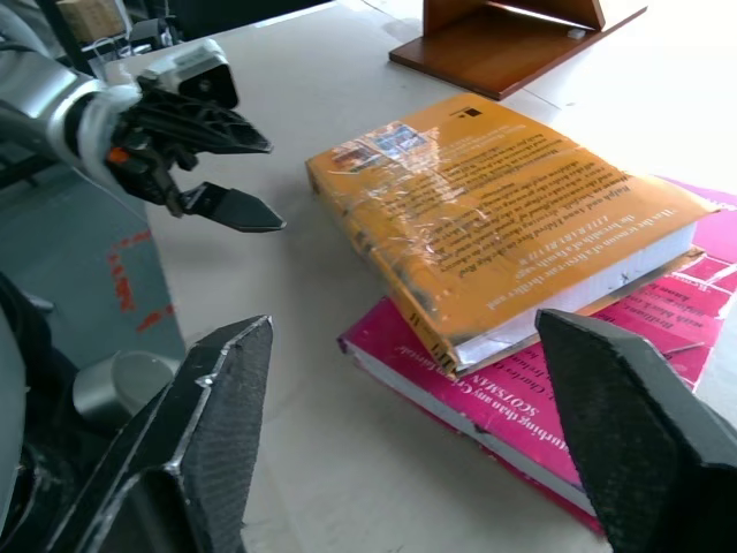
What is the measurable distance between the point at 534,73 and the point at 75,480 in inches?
20.27

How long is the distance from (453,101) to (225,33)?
446 mm

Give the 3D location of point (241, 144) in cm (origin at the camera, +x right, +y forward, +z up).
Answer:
(-7.0, 26.3, 7.6)

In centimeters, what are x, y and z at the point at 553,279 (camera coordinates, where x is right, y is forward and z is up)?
(8.5, 20.2, -0.1)

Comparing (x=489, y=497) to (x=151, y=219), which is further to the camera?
(x=151, y=219)

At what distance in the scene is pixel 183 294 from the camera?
0.301 meters

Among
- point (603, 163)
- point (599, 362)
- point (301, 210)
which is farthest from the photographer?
point (301, 210)

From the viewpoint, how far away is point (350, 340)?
0.227 metres

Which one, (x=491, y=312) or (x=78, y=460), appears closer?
(x=491, y=312)

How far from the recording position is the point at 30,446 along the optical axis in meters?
0.327

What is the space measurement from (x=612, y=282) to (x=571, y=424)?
0.486ft

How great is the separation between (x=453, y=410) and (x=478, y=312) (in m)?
0.043

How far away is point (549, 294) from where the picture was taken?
0.649 feet

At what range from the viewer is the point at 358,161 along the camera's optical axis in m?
0.304

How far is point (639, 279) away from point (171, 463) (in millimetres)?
227

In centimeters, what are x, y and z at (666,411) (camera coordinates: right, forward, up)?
(4.2, 6.2, -1.8)

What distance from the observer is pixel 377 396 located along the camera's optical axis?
0.227 m

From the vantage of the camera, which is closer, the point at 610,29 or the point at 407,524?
the point at 407,524

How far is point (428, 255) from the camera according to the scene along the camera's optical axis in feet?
0.740

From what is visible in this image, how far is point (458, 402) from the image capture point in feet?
0.638

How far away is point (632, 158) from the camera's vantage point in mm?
321

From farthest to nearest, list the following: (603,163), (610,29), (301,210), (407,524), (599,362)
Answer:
(610,29) → (301,210) → (603,163) → (407,524) → (599,362)
